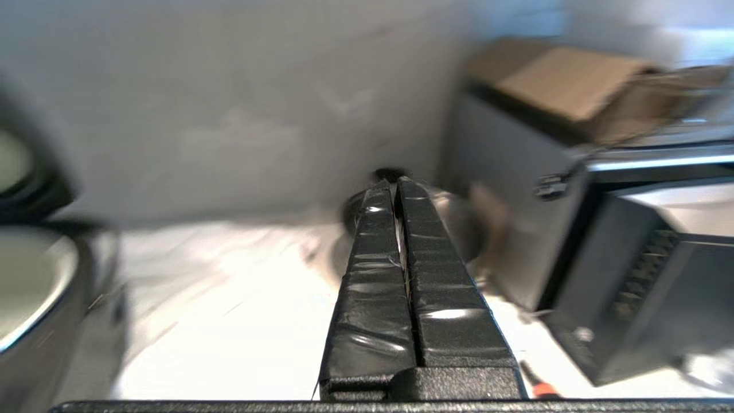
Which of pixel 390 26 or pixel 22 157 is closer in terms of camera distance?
pixel 22 157

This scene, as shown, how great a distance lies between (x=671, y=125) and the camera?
0.45m

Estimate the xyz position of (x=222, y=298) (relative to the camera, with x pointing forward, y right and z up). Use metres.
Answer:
(0.558, -0.222, -0.137)

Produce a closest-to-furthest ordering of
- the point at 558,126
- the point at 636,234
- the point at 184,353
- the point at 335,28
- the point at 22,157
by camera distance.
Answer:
the point at 22,157
the point at 636,234
the point at 184,353
the point at 558,126
the point at 335,28

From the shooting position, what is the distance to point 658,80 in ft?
1.39

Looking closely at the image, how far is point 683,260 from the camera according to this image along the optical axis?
0.40 metres

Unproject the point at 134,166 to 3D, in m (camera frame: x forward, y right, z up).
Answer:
(0.641, -0.411, 0.075)

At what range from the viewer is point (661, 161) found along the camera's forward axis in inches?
17.84

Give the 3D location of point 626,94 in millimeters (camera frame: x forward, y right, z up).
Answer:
(432, 306, 135)

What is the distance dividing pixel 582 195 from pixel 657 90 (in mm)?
144

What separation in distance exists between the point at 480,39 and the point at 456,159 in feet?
0.77

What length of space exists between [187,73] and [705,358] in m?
0.90

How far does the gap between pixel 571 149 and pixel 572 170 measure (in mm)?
27

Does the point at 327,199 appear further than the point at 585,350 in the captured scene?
Yes

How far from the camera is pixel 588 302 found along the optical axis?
510mm

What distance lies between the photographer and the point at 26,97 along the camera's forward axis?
546 millimetres

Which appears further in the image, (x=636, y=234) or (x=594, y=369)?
(x=594, y=369)

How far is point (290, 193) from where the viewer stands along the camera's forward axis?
0.76 metres

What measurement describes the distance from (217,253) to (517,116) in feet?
1.82

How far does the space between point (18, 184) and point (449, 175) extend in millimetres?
694

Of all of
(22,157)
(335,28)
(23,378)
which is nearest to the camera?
(23,378)

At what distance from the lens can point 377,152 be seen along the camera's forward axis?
771 mm

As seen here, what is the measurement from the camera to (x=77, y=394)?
318 millimetres
